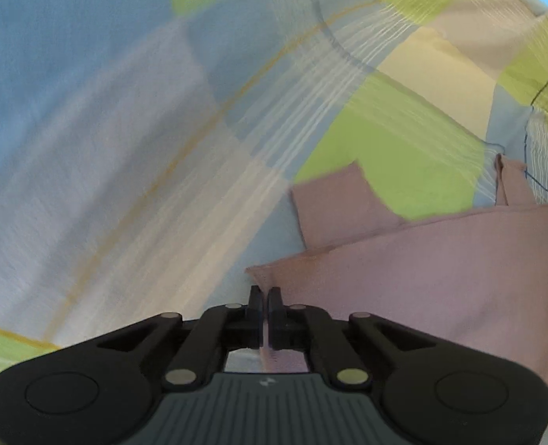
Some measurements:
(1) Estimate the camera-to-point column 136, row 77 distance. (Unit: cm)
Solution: I'd estimate 12.4 cm.
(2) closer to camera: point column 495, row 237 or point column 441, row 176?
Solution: Pretty sure it's point column 495, row 237.
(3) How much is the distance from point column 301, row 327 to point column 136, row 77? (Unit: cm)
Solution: It comes to 13.9 cm.
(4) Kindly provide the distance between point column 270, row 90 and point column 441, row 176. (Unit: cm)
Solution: 15.9 cm
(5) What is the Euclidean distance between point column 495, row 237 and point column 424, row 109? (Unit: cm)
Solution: Somewhere around 14.3 cm.
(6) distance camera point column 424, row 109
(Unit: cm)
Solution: That's 25.0 cm.
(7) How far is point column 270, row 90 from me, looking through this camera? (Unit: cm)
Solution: Depth: 21.6 cm.
